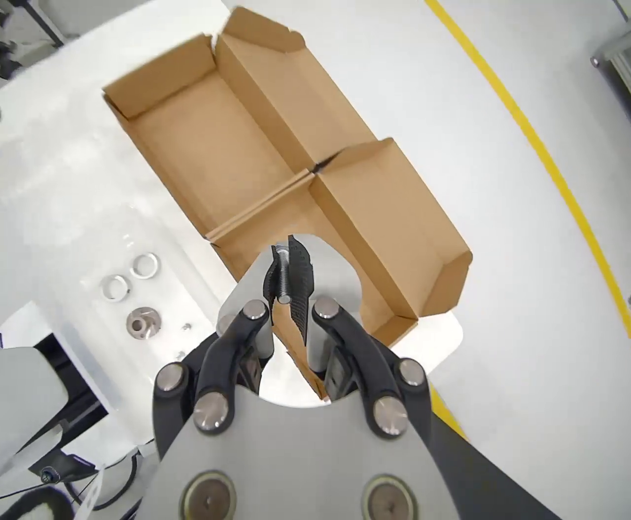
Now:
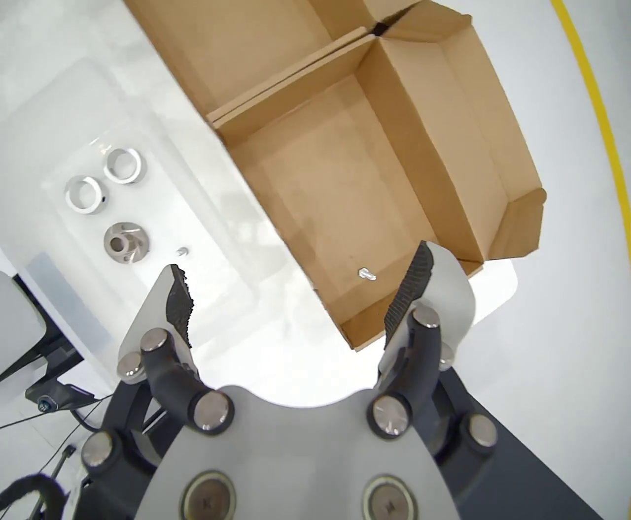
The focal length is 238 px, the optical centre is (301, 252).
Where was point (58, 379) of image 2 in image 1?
[62, 449]
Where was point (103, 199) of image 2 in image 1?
[128, 291]
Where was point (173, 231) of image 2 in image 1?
[179, 311]
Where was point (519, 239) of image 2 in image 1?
[444, 297]
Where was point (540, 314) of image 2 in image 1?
[530, 351]
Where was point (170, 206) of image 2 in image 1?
[178, 293]
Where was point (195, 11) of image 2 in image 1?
[197, 158]
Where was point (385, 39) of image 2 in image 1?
[323, 173]
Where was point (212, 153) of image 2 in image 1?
[209, 252]
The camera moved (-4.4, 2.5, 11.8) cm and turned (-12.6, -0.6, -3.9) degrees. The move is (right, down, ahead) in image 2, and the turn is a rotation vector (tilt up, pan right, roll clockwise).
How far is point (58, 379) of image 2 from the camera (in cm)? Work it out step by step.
Same point in image 1: (62, 449)
Lens distortion: too large to triangulate
Depth by eye ≈ 65.6 cm
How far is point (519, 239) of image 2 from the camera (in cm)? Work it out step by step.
Same point in image 1: (444, 297)
Lens distortion: too large to triangulate
Depth by eye ≈ 31.1 cm
